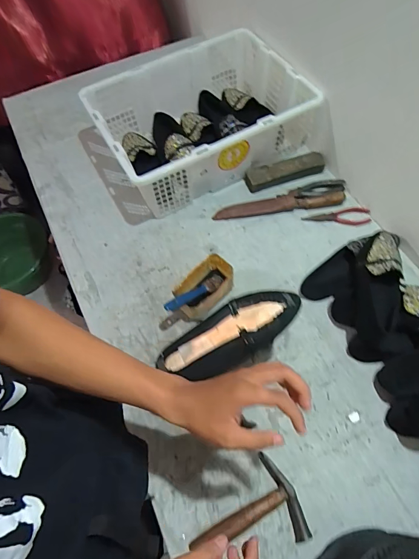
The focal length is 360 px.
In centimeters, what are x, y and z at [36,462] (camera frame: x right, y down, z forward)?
(-16.2, 17.1, 34.0)

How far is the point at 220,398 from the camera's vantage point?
1.280 ft

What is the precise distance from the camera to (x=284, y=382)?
40.2cm

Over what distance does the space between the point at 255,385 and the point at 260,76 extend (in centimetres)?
84.8

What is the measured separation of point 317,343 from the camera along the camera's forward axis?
0.715 m

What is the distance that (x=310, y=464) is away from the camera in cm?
61.3

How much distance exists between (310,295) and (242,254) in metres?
0.176

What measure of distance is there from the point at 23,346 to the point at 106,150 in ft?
2.284

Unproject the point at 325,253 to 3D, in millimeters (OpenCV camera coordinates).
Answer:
(254, -58, 788)

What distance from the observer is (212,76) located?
0.995 m

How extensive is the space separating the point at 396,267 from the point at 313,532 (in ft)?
1.563

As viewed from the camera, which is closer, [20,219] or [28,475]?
[28,475]

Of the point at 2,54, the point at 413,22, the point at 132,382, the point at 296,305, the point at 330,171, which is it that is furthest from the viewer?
the point at 2,54

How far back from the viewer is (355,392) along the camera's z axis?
656 millimetres

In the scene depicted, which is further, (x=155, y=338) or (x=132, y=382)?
(x=155, y=338)

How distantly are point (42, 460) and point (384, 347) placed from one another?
1.865 feet

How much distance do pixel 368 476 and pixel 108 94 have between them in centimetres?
97.5

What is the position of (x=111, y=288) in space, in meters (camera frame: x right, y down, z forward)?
(-0.212, 0.019, 0.784)

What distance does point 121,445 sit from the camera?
0.539 m

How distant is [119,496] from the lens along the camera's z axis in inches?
18.44

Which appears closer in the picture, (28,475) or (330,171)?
(28,475)

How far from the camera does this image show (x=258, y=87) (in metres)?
0.967

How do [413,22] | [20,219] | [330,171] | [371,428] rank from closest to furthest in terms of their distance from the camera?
[371,428] → [413,22] → [330,171] → [20,219]
